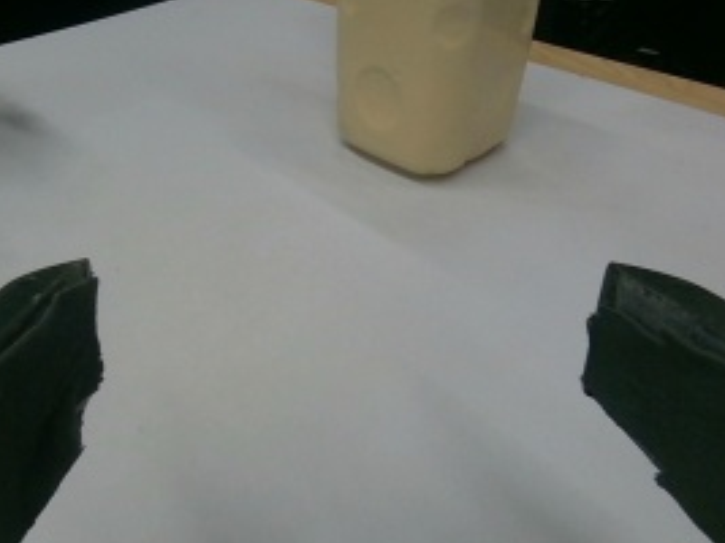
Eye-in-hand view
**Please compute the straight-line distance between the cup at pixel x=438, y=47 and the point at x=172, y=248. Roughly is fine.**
16 centimeters

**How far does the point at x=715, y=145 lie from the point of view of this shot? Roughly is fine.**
37 centimeters

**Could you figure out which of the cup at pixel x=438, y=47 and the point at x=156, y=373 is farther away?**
the cup at pixel x=438, y=47

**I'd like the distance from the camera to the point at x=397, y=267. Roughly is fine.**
27 centimeters

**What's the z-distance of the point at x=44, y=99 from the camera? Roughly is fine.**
40 centimeters

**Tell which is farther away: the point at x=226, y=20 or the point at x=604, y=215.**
the point at x=226, y=20

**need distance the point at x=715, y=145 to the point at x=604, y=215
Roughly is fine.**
11 centimeters

